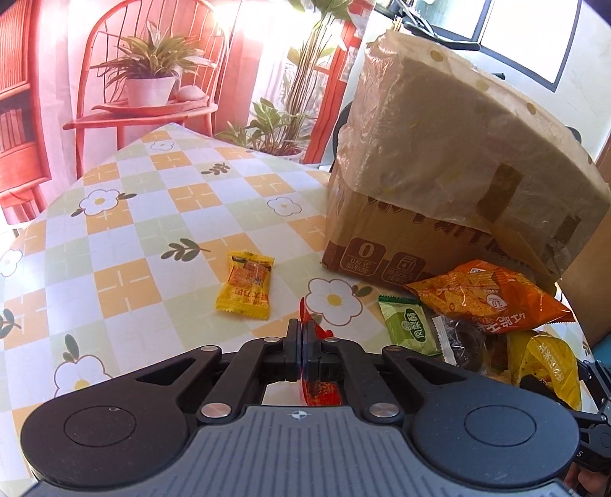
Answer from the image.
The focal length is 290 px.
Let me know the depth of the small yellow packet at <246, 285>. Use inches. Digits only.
9.5
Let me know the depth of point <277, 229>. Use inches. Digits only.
12.7
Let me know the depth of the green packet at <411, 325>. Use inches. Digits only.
9.7
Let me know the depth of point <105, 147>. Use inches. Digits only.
24.5
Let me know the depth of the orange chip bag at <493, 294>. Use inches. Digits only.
7.1
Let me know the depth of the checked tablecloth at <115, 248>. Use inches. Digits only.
9.6
